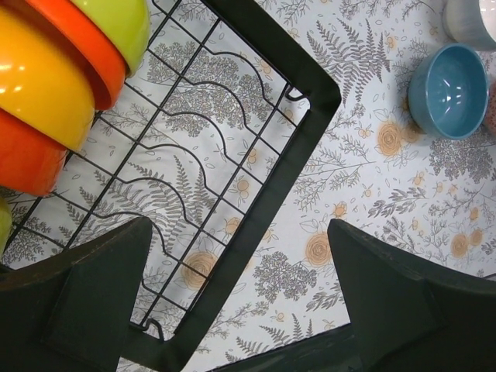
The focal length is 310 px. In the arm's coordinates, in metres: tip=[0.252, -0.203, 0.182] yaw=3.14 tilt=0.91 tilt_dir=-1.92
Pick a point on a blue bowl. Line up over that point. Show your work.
Blue bowl: pixel (448, 89)
Going straight down, the gripper lands at: (174, 200)
Error right in the image ≈ 0.361 m
Error up in the image ≈ 0.142 m
Image right, in the arm's axes = (cos(yaw), sin(yaw)) = (cos(3.14), sin(3.14)) = (-1.000, 0.002)
Image up, in the arm's axes = (-sin(yaw), cos(yaw)) = (-0.002, -1.000)
Move = error right × image right + error up × image up = 0.361 × (-1.000, 0.002) + 0.142 × (-0.002, -1.000) = (-0.361, -0.141) m
Target = tip + move = (0.252, -0.203) + (-0.361, -0.141) = (-0.109, -0.344) m
Distance to move = √((-0.361)² + (-0.141)²) = 0.388 m
Already lined up (within 0.02 m)? 0.388 ≥ 0.02, so no
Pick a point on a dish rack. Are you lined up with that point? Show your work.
Dish rack: pixel (218, 215)
Going straight down, the gripper lands at: (174, 200)
Error right in the image ≈ 0.045 m
Error up in the image ≈ -0.016 m
Image right, in the arm's axes = (cos(yaw), sin(yaw)) = (cos(3.14), sin(3.14)) = (-1.000, 0.002)
Image up, in the arm's axes = (-sin(yaw), cos(yaw)) = (-0.002, -1.000)
Move = error right × image right + error up × image up = 0.045 × (-1.000, 0.002) + (-0.016) × (-0.002, -1.000) = (-0.045, 0.016) m
Target = tip + move = (0.252, -0.203) + (-0.045, 0.016) = (0.207, -0.187) m
Distance to move = √((-0.045)² + 0.016²) = 0.048 m
Lined up (within 0.02 m)? 0.048 ≥ 0.02, so no
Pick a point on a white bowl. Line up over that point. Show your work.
White bowl: pixel (469, 19)
Going straight down, the gripper lands at: (174, 200)
Error right in the image ≈ 0.341 m
Error up in the image ≈ 0.214 m
Image right, in the arm's axes = (cos(yaw), sin(yaw)) = (cos(3.14), sin(3.14)) = (-1.000, 0.002)
Image up, in the arm's axes = (-sin(yaw), cos(yaw)) = (-0.002, -1.000)
Move = error right × image right + error up × image up = 0.341 × (-1.000, 0.002) + 0.214 × (-0.002, -1.000) = (-0.341, -0.213) m
Target = tip + move = (0.252, -0.203) + (-0.341, -0.213) = (-0.089, -0.416) m
Distance to move = √((-0.341)² + (-0.213)²) = 0.402 m
Already lined up (within 0.02 m)? 0.402 ≥ 0.02, so no
